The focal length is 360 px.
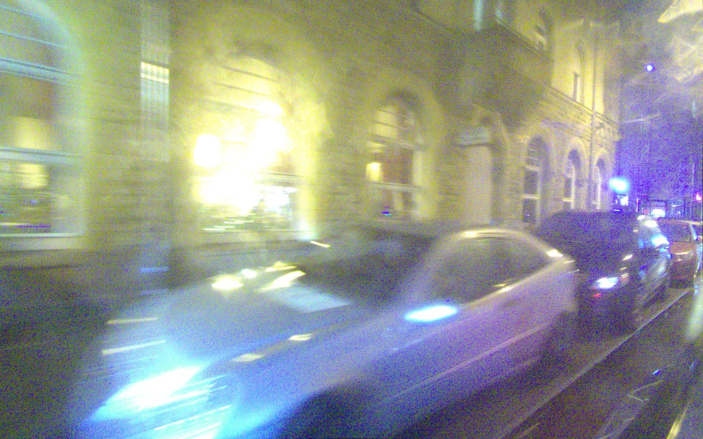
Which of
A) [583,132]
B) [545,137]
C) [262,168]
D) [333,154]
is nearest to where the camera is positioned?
[262,168]

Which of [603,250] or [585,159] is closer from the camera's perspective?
[603,250]

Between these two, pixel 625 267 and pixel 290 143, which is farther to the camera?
pixel 290 143

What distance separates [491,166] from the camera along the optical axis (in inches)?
410

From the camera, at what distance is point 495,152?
10.5 metres

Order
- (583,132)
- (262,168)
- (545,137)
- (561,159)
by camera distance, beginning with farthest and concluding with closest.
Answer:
(583,132) → (561,159) → (545,137) → (262,168)

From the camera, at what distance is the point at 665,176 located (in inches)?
1623

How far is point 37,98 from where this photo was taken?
4.14 meters

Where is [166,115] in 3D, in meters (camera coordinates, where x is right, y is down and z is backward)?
(-2.35, -1.25, -4.74)

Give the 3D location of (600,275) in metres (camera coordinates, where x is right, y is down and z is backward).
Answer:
(3.34, 0.77, -4.78)

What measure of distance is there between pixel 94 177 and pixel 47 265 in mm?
1042

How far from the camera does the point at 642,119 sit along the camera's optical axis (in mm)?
35724

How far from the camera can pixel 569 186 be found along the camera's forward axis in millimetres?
15087

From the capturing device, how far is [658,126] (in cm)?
4170

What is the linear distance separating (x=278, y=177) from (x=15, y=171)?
10.9 feet

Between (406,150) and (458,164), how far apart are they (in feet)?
4.50

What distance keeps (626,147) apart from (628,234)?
3611cm

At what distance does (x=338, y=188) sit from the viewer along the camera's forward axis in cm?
649

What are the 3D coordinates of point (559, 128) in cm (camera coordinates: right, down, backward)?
(739, -292, -1264)

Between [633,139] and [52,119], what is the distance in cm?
4306

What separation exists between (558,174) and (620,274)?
356 inches

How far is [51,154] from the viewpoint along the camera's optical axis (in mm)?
4275

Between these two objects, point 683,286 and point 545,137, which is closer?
point 683,286
